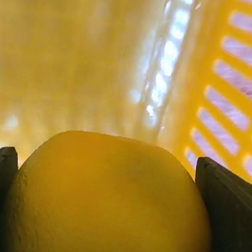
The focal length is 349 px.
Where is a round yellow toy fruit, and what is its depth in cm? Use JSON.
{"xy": [108, 230], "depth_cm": 9.7}
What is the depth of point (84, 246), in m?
0.095
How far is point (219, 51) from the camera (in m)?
0.194
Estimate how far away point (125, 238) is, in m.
0.097
